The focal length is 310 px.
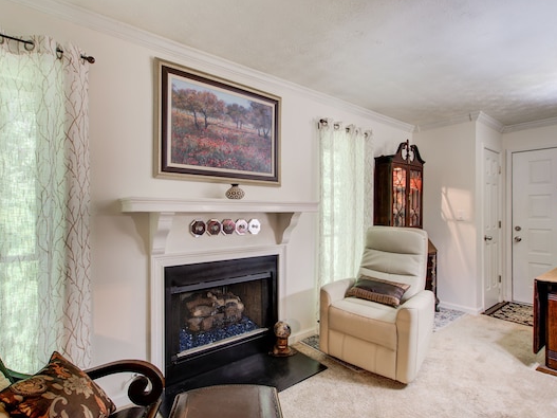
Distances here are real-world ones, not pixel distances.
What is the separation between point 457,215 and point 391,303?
2138 mm

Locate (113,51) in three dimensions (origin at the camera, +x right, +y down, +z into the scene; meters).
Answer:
(-1.05, -1.01, 1.92)

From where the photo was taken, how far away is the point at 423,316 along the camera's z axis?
2277 millimetres

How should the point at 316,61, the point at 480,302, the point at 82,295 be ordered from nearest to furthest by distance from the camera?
1. the point at 82,295
2. the point at 316,61
3. the point at 480,302

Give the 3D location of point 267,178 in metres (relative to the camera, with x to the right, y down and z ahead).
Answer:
(-0.10, -0.27, 2.73)

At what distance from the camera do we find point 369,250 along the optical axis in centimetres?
308

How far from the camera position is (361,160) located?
3.53 meters

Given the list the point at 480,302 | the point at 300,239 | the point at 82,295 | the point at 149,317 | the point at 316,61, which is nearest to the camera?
the point at 82,295

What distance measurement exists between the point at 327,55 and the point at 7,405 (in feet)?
8.39

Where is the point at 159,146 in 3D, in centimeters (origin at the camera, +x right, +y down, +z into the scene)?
(-82, -43, 209)

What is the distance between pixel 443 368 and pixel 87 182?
114 inches

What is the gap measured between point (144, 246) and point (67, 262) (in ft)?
1.50

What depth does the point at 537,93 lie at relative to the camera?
315 cm

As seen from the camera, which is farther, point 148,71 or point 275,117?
point 275,117

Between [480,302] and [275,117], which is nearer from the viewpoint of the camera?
[275,117]

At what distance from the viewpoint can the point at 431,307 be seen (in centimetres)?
247

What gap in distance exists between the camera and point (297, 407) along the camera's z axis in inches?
78.4

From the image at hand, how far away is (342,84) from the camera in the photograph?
2.89 metres

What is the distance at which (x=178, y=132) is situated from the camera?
2.19m

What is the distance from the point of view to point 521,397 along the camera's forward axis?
2175mm

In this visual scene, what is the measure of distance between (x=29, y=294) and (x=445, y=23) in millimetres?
2860

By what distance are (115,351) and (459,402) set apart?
225cm

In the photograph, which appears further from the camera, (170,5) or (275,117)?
(275,117)
